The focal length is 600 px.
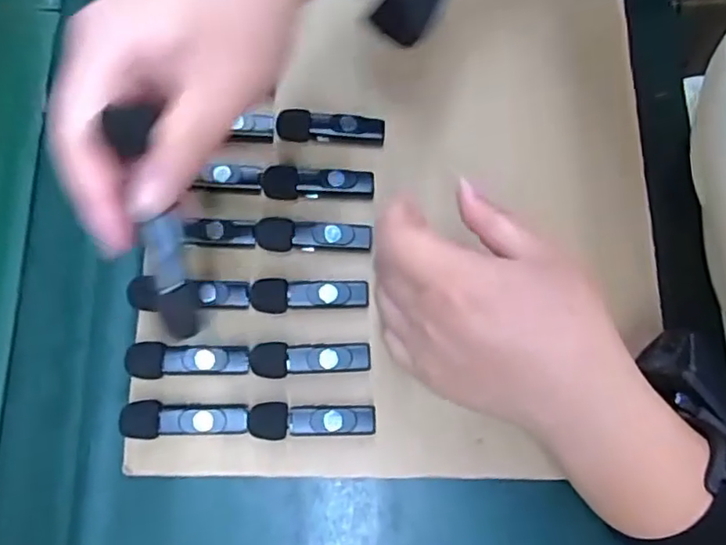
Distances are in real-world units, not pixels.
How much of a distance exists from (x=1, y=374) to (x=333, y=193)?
220 mm

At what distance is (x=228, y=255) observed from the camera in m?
0.344

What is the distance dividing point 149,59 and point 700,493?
27.5 cm

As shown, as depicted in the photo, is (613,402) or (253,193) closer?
(613,402)

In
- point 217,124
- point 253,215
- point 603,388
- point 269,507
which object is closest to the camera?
point 217,124

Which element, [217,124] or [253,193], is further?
[253,193]

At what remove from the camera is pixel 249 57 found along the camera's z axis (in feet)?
0.717

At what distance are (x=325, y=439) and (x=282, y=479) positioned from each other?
0.033 m

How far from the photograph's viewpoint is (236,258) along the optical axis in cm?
34.5

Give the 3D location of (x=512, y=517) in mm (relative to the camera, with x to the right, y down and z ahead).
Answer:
(79, 130, 319)

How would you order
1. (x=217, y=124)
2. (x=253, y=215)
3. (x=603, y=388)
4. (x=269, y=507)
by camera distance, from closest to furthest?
(x=217, y=124) < (x=603, y=388) < (x=269, y=507) < (x=253, y=215)

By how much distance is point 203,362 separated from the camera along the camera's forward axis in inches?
12.59

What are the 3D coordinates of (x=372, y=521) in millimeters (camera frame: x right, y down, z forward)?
(5, 133, 321)

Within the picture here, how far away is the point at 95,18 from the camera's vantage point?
0.677ft

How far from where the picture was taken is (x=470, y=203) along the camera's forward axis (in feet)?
0.948

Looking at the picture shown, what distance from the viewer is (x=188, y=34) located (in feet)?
0.693

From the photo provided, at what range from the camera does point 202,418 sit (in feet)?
1.026

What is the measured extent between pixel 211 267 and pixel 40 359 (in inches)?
4.47

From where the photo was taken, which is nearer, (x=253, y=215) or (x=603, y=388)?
(x=603, y=388)

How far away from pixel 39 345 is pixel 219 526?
5.85 inches

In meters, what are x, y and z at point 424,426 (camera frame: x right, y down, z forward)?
(0.033, 0.084, 0.328)

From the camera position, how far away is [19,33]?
40.7 centimetres
